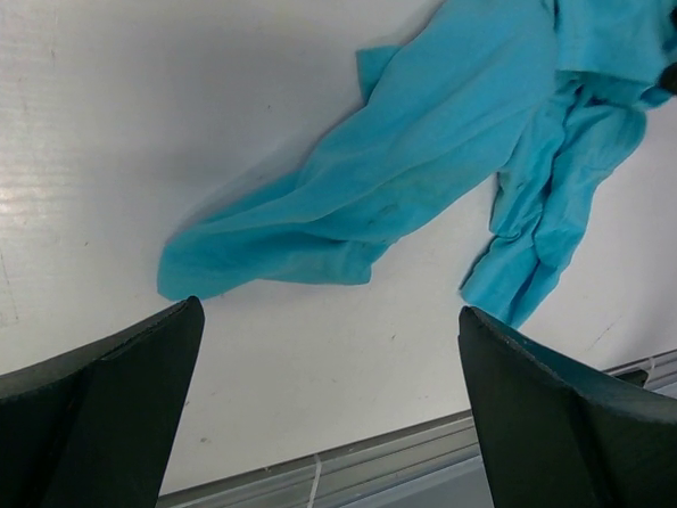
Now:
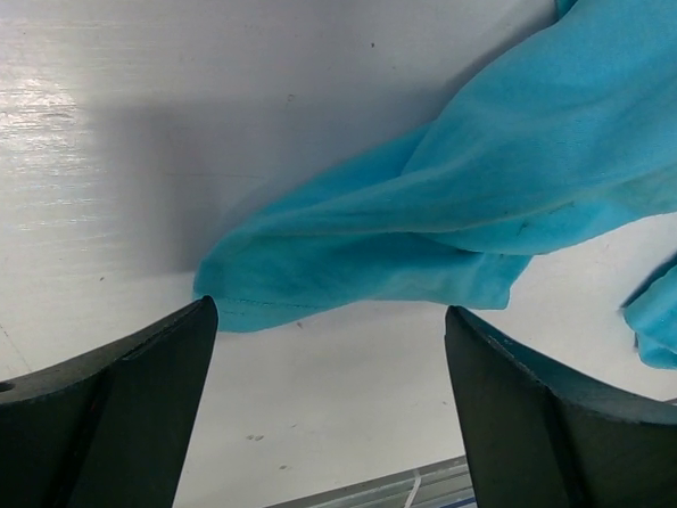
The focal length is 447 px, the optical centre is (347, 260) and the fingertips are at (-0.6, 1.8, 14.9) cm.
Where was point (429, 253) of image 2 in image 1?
[312, 242]
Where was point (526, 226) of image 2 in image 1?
[371, 222]
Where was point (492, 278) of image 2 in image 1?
[357, 260]
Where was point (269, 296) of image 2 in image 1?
[208, 273]
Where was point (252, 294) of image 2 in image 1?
[197, 272]
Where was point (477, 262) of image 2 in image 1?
[344, 248]
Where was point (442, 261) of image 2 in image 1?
[321, 247]
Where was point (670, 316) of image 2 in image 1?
[490, 291]
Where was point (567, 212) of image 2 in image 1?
[394, 212]
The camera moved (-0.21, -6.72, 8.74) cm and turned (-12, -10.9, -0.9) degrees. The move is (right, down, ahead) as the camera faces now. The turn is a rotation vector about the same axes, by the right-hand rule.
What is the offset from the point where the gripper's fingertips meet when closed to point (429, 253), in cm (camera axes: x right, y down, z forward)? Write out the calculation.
In image 1: (312, 242)
Lens distortion: small
Without the rotation = (312, 242) rotated by (12, 10.9, 0.9) degrees = (399, 146)
Disparity in y = 146 - 253 = -107 px
Pixels from centre = 146 - 260 = -114 px
Depth = (focal length · move down - pixels from centre · move ahead) / disparity = (447 · (-6.72) - (-114) · 8.74) / (-107) = (-3003.84 - (-996.36)) / (-107) = -2007.48 / (-107) = 18.8 cm
Right of the camera = (x - centre x) · depth / focal length = (429 - 347) · 18.8 / 447 = 3.4 cm
Down from the camera = (y - centre y) · depth / focal length = (253 - 260) · 18.8 / 447 = -0.3 cm
From the fingertips = (right, down, depth) - fingertips = (3.4, -0.3, 18.8) - (-0.6, 1.8, 14.9) = (4.0, -2.1, 3.9) cm
Would the fingertips close on that exact spot? no
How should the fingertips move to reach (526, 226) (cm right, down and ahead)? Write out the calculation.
In image 1: (371, 222)
Lens distortion: small
Without the rotation = (371, 222) rotated by (12, 10.9, 0.9) degrees = (463, 123)
Disparity in y = 123 - 226 = -103 px
Pixels from centre = 123 - 260 = -137 px
Depth = (focal length · move down - pixels from centre · move ahead) / disparity = (447 · (-6.72) - (-137) · 8.74) / (-103) = (-3003.84 - (-1197.38)) / (-103) = -1806.46 / (-103) = 17.5 cm
Right of the camera = (x - centre x) · depth / focal length = (526 - 347) · 17.5 / 447 = 7.0 cm
Down from the camera = (y - centre y) · depth / focal length = (226 - 260) · 17.5 / 447 = -1.3 cm
From the fingertips = (right, down, depth) - fingertips = (7.0, -1.3, 17.5) - (-0.6, 1.8, 14.9) = (7.6, -3.1, 2.6) cm
Would the fingertips close on that exact spot? no
